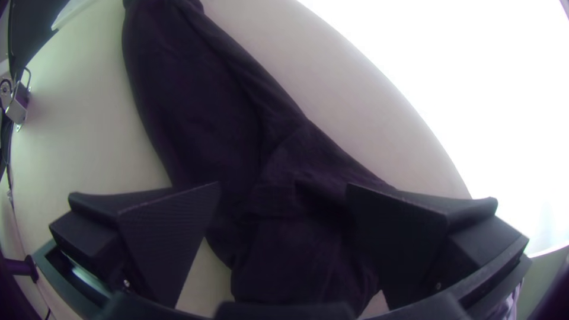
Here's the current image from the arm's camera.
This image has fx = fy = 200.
Given the spot at pixel (189,137) and the spot at pixel (431,138), return the one closer to the camera.
Options: the spot at pixel (189,137) | the spot at pixel (431,138)
Answer: the spot at pixel (189,137)
Of the spot at pixel (432,274) and the shirt at (207,95), is the latter farther from the camera?
Options: Yes | No
Answer: Yes
Who's farther from the camera here, the spot at pixel (176,264) or the spot at pixel (213,68)?
Options: the spot at pixel (213,68) | the spot at pixel (176,264)
Answer: the spot at pixel (213,68)
Out of the spot at pixel (364,155) and the spot at pixel (392,88), which one is the farther away?
Options: the spot at pixel (364,155) | the spot at pixel (392,88)
Answer: the spot at pixel (392,88)
Let me check the distance from the spot at pixel (431,138) to the shirt at (207,95).
Options: 4.0 inches | 2.2 inches | 7.3 inches | 13.4 inches
Answer: 13.4 inches
